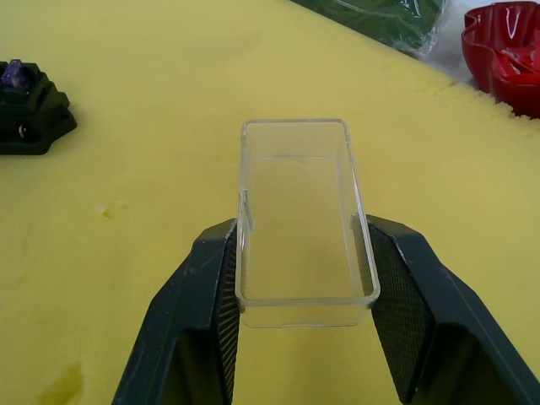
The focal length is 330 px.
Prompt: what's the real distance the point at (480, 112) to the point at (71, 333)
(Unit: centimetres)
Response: 30.2

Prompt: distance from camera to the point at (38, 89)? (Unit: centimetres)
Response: 18.4

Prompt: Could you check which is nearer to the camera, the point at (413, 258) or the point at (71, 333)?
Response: point at (413, 258)

